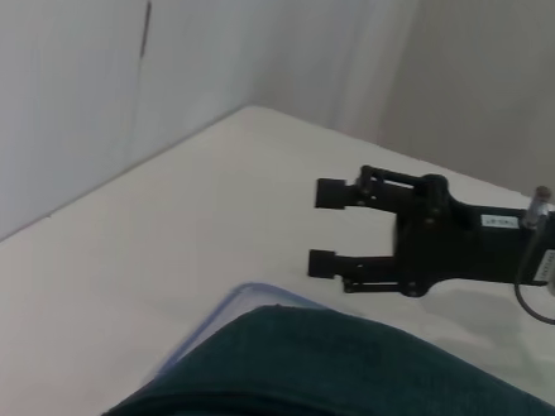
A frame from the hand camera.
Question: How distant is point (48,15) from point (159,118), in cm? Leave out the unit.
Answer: 20.5

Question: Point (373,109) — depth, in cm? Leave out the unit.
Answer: 152.1

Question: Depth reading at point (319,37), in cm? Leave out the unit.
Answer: 98.9

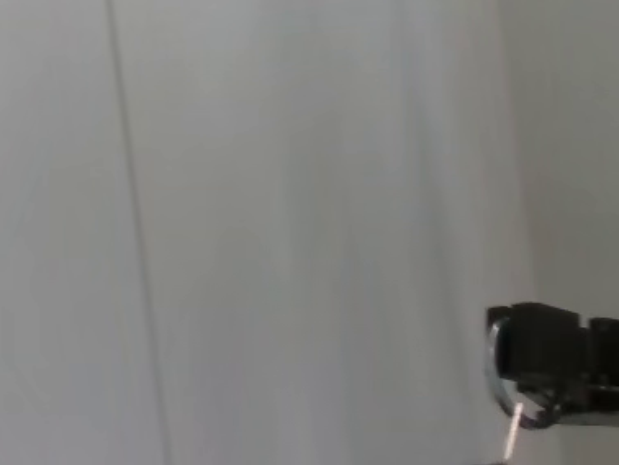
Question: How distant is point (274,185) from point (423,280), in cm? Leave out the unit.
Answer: 34.1

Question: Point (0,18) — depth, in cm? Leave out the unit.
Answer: 52.8

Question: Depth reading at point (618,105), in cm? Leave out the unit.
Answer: 150.6

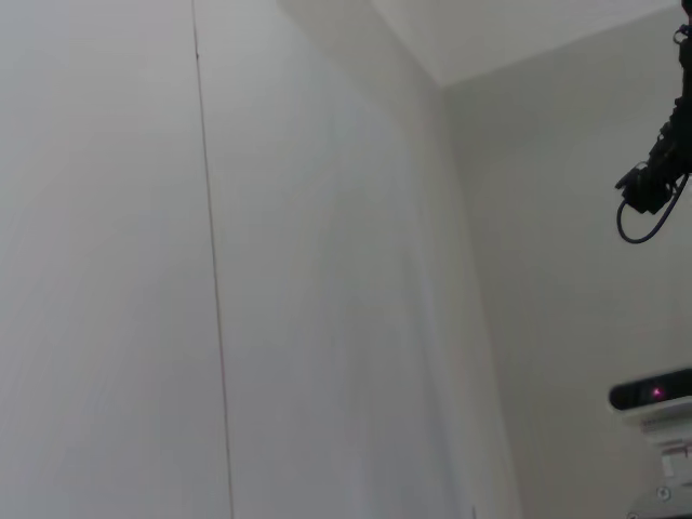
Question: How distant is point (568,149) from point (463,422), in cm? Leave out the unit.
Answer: 74.2

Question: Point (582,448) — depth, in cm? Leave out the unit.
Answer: 147.0

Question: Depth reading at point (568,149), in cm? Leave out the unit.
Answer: 162.1

